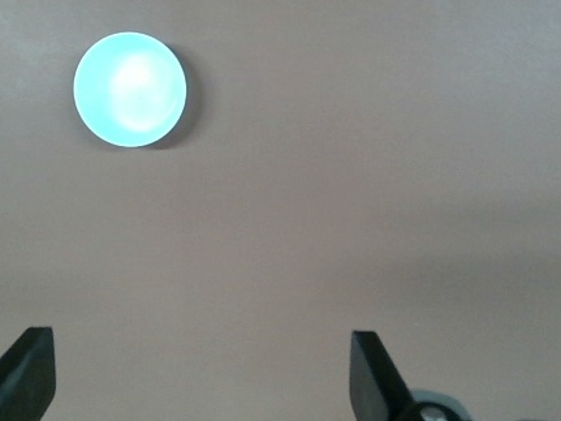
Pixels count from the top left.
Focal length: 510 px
finger alignment to the light blue bowl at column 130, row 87: left: 10.7cm and up: 9.1cm
the light blue bowl depth along approach from the gripper tips: 41.3cm
